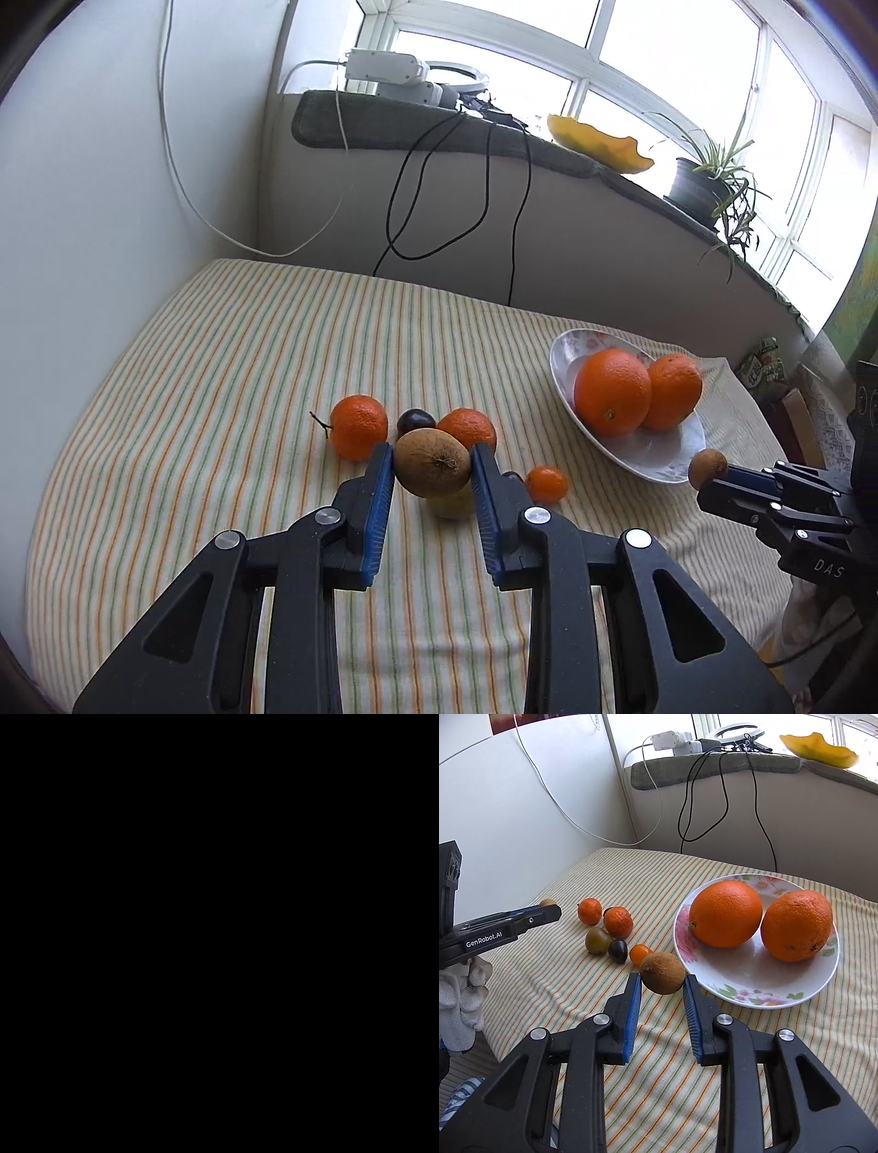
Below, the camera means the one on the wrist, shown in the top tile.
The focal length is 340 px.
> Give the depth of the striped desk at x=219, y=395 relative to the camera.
193 mm
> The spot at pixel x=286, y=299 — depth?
282 mm
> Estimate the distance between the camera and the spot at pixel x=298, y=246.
444 mm
